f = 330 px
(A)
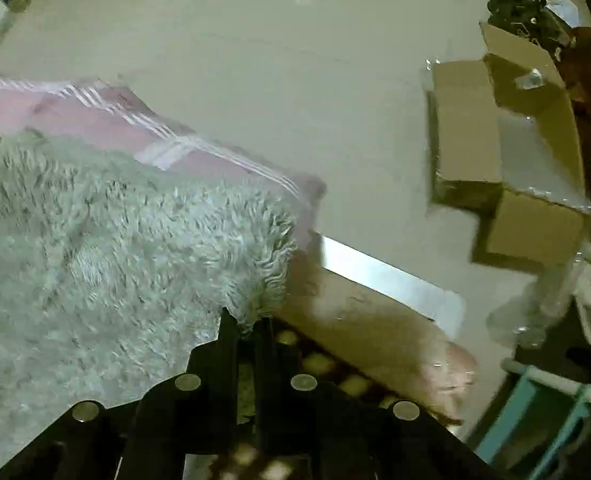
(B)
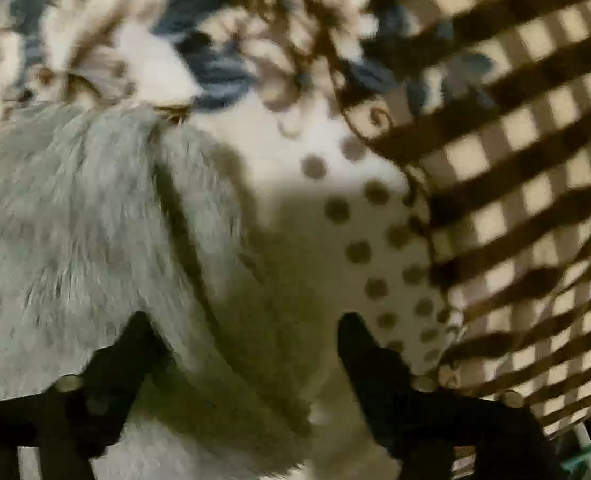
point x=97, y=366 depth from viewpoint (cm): 7
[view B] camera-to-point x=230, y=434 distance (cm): 9
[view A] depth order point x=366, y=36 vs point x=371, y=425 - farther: point x=366, y=36
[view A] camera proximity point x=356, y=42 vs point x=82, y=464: point x=82, y=464
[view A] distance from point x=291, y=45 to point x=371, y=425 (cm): 72
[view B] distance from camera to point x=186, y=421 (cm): 9
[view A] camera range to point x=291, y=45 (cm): 63
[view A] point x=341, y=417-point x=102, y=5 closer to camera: point x=341, y=417
